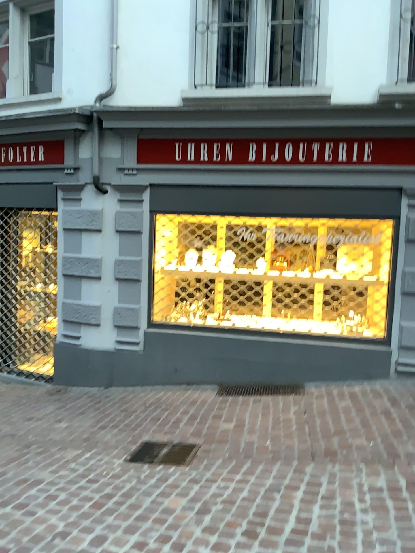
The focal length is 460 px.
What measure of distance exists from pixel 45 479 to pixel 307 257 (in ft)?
10.4

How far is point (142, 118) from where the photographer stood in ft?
15.9

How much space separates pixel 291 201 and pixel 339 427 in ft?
7.56

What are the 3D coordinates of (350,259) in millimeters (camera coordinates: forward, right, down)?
(4789, 1492, -116)

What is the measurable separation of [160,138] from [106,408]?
2840mm

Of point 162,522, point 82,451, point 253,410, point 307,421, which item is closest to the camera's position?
point 162,522

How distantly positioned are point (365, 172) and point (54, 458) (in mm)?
3812

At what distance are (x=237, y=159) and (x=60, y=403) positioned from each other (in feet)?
10.1

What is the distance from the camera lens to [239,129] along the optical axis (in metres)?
4.68

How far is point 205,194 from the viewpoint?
196 inches

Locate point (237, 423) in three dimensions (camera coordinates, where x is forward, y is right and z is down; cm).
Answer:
(390, 26, 129)

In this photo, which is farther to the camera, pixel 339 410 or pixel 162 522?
pixel 339 410

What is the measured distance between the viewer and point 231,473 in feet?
10.0

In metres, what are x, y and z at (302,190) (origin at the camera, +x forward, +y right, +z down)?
(4.80, 1.00, -0.84)

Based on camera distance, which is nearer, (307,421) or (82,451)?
(82,451)

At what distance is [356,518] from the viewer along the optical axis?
97.6 inches

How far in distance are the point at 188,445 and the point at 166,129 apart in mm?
3125

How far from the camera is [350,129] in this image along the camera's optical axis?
447cm

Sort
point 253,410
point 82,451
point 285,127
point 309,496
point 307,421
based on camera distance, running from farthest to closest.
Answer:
1. point 285,127
2. point 253,410
3. point 307,421
4. point 82,451
5. point 309,496

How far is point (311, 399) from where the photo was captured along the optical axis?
4.20m

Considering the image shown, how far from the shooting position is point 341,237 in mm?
4797

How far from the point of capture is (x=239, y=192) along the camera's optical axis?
491 cm
